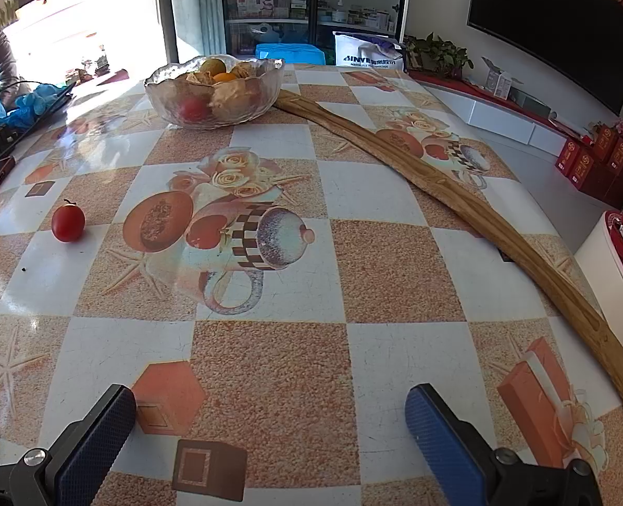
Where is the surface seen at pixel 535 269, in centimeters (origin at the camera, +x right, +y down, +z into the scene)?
(13.5, 0.5, 15.8)

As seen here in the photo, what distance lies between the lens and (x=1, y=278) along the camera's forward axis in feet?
0.411

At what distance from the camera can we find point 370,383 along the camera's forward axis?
0.115 m

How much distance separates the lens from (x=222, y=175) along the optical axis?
0.200m

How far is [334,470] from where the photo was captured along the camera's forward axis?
9.1cm

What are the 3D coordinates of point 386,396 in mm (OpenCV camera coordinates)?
(30, 54, 111)

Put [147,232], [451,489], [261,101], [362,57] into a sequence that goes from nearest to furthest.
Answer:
[451,489], [147,232], [261,101], [362,57]

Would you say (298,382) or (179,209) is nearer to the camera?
(298,382)

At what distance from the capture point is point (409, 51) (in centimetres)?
159.0

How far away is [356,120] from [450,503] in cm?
29.6

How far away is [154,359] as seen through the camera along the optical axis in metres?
0.110

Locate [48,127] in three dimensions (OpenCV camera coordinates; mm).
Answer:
(-318, -176, 280)

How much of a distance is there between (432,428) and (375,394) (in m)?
0.030

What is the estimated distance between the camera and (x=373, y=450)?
9.7 centimetres

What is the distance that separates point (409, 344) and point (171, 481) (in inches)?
4.24

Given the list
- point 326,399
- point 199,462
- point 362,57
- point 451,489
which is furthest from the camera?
point 362,57

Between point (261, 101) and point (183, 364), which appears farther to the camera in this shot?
point (261, 101)

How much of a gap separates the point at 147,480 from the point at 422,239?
0.176 meters

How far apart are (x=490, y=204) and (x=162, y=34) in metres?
1.413

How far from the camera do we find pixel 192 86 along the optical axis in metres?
0.215

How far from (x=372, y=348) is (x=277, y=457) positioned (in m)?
0.058

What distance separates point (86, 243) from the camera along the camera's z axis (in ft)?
0.491

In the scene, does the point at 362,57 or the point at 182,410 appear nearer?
the point at 182,410
